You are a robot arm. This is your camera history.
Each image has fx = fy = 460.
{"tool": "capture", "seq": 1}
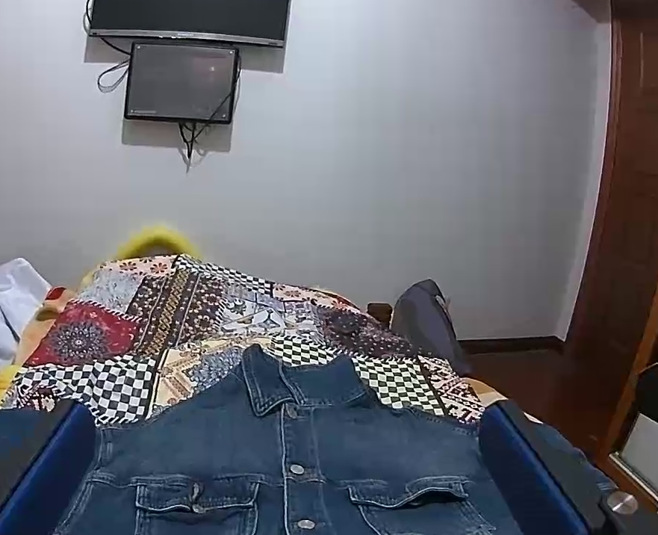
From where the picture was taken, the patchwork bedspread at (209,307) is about 0.94 meters away.
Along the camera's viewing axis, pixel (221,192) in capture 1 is 1.78 meters out.
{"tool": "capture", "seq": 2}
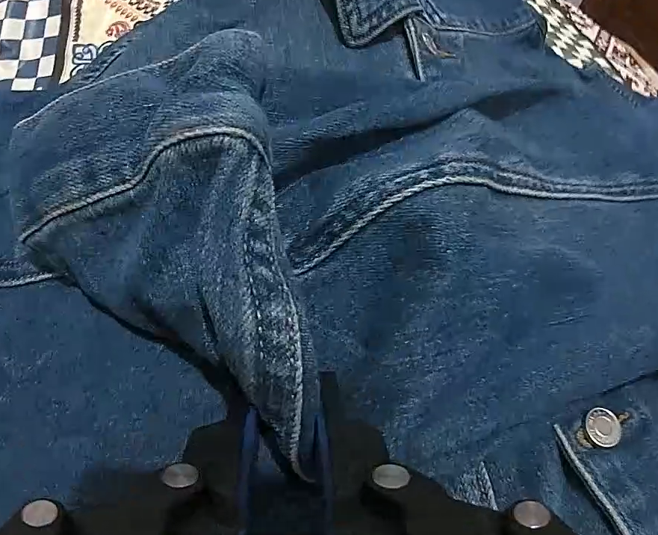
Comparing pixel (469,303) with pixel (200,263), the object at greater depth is pixel (469,303).
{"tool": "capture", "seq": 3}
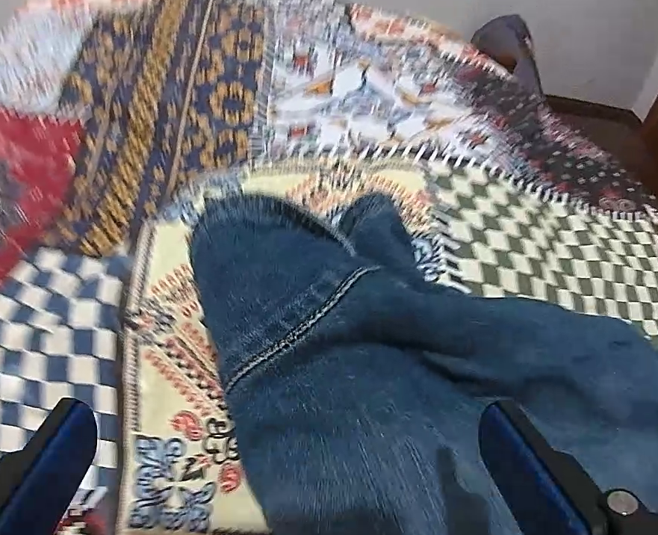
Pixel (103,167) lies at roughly 0.33 meters from the camera.
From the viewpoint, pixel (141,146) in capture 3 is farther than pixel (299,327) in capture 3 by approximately 0.16 meters.
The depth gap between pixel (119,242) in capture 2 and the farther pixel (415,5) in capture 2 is 0.10 meters.
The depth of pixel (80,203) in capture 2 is 0.12 meters.
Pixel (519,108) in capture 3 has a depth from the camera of 0.46 meters.
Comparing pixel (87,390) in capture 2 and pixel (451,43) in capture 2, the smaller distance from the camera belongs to pixel (87,390) in capture 2.
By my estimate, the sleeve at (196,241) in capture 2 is 0.12 meters from the camera.
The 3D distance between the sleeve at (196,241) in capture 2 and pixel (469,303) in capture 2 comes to 0.09 meters.
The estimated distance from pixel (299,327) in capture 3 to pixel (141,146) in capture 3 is 0.24 meters.
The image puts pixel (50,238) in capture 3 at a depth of 0.28 meters.
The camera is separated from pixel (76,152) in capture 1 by 1.57 meters.
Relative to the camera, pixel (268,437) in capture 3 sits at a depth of 0.16 meters.
